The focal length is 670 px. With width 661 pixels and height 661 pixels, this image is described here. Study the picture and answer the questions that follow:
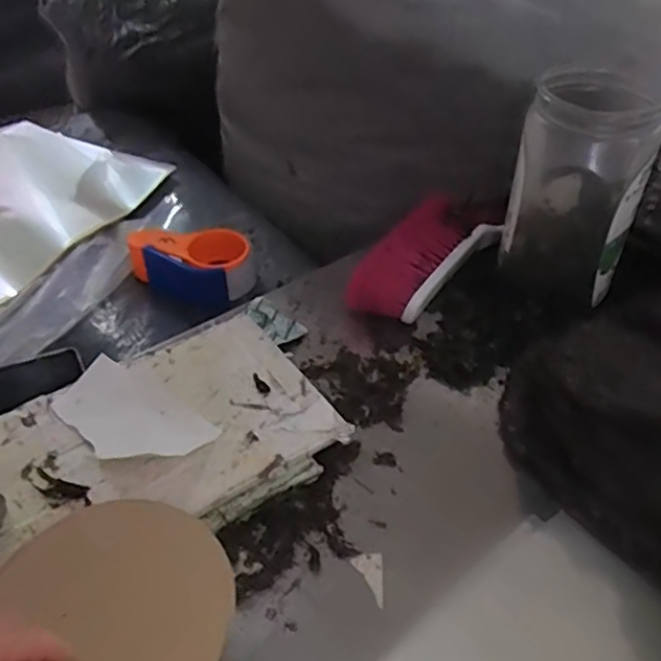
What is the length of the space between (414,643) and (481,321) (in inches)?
12.43

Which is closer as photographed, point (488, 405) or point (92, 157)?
point (488, 405)

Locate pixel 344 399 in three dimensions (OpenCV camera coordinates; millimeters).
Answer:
(13, 62, 601)

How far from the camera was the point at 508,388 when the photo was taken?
58.7cm

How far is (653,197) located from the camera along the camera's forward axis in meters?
0.735

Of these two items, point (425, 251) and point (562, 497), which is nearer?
point (562, 497)

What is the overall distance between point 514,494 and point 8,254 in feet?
2.901

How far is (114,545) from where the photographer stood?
15.96 inches

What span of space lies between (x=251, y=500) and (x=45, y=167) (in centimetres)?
85.1

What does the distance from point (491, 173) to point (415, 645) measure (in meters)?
0.537

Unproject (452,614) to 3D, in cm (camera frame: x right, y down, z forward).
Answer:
(8.1, 18.9, 44.2)

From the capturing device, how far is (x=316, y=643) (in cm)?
44.3

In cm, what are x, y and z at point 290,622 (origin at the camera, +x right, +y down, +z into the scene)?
(-2.7, 19.7, 44.9)

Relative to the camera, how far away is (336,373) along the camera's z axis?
0.624m

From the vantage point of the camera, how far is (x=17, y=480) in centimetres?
50.4

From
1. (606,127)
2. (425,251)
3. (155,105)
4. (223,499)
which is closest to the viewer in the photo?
(223,499)

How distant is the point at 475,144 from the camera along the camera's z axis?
77.5cm

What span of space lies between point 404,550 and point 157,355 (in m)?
0.275

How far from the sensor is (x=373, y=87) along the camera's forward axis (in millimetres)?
795

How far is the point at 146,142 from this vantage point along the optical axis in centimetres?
116.0

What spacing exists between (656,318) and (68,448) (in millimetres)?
524

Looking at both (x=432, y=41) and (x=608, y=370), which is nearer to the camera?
(x=608, y=370)

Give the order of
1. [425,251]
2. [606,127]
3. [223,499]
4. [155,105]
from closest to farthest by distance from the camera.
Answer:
[223,499] < [606,127] < [425,251] < [155,105]
